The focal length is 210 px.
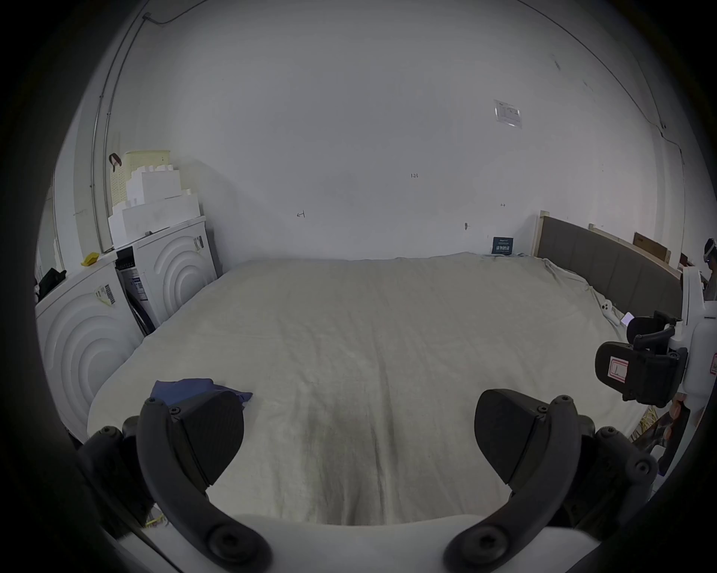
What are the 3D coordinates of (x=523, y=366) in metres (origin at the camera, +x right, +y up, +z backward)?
(0.413, -0.200, -0.404)

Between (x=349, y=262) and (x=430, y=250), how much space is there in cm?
50.5

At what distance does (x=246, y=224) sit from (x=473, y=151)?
144.2cm

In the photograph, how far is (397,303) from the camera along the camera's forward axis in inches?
27.77

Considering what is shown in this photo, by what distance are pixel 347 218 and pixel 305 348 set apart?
0.839 metres

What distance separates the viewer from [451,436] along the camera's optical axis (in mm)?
294

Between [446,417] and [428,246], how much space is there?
105.0cm

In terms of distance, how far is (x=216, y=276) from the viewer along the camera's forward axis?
115.7 centimetres

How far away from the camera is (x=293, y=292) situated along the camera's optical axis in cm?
79.6

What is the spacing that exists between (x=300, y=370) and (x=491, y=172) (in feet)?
4.654

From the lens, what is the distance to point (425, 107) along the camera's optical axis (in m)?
0.866

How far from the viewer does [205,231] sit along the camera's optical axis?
104.1 cm

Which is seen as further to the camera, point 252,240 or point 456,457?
point 252,240

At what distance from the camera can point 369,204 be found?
1121mm

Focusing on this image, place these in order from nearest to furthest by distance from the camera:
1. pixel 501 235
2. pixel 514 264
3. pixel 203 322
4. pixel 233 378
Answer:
pixel 233 378
pixel 203 322
pixel 514 264
pixel 501 235

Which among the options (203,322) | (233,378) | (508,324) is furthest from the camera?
(203,322)

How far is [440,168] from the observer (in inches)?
40.32

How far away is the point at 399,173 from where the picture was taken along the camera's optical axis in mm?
1043

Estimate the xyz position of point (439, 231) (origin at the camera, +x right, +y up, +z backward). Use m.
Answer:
(0.482, 0.336, -1.181)

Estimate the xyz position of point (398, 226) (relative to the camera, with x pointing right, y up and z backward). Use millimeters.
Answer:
(225, 346, -1172)

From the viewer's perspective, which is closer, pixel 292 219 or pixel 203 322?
pixel 203 322

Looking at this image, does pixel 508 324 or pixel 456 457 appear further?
pixel 508 324

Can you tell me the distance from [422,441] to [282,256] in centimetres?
120.1
